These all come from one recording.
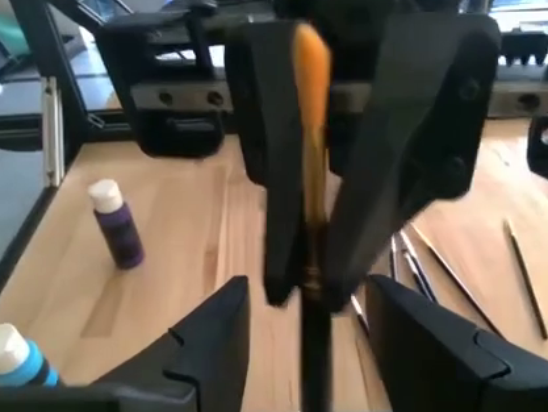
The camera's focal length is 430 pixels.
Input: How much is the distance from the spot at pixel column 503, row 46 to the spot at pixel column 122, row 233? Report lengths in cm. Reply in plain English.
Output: Just about 38.5 cm.
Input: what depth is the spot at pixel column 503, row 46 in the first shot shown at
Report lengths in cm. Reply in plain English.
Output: Its depth is about 12.5 cm.
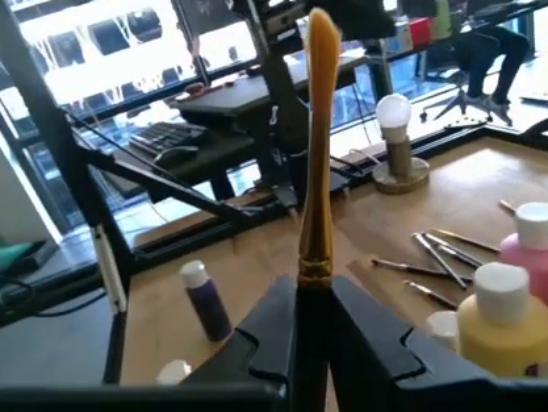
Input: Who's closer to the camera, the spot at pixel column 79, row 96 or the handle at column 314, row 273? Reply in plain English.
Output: It looks like the handle at column 314, row 273 is nearer.
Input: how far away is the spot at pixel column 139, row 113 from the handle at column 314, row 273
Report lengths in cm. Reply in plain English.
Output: I'd say 371.4 cm.
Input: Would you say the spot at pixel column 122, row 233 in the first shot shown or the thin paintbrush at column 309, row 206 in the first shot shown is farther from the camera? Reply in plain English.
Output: The spot at pixel column 122, row 233 in the first shot shown.
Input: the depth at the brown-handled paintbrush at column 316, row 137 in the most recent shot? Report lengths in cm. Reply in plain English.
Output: Around 9.8 cm.
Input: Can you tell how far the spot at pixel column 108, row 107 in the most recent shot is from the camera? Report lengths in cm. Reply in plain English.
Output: 349.4 cm.
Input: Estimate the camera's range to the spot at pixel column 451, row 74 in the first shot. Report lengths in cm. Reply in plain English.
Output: Estimated at 11.3 cm.
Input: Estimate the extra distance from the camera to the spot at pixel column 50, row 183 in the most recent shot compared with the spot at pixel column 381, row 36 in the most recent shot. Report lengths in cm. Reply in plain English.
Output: It's 327.1 cm farther away.
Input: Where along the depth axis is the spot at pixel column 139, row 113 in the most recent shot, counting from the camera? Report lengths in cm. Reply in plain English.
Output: It's about 355.2 cm away.
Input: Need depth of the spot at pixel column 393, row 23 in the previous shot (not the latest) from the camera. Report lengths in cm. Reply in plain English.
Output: I'd say 11.3 cm.
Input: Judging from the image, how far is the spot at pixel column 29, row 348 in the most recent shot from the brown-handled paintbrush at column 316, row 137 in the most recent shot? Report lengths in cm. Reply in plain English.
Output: Close to 263.3 cm.
